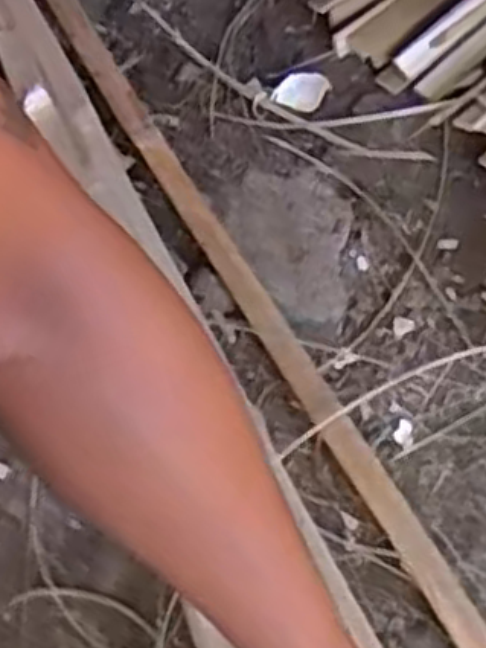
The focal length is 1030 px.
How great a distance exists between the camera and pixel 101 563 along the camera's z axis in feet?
2.260

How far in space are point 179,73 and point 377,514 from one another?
42.1 centimetres

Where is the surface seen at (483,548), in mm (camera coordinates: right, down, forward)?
(157, 144, 682)

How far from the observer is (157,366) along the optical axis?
0.380 m

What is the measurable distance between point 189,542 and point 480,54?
60.5cm

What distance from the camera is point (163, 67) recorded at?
89.1cm

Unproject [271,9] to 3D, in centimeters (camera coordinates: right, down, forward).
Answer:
(2.6, -28.6, 91.6)

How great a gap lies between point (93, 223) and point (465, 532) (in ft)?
1.381

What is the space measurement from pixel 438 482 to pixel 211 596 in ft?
1.007

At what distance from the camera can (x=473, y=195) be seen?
2.677ft

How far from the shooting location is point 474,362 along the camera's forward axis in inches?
29.03

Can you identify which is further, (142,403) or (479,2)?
(479,2)

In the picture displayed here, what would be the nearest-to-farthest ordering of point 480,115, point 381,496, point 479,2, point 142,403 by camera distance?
point 142,403, point 381,496, point 480,115, point 479,2

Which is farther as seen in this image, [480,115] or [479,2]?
[479,2]

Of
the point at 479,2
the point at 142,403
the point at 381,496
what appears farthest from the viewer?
the point at 479,2

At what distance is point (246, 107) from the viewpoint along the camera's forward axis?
0.863m

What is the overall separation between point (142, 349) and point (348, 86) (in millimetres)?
549

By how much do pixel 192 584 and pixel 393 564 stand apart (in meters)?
0.270

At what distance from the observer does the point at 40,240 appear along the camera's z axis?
0.337 m

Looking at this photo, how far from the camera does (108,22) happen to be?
2.996ft

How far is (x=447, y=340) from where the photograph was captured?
755 millimetres

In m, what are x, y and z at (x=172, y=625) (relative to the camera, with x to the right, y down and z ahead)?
(-0.042, 0.183, 0.664)
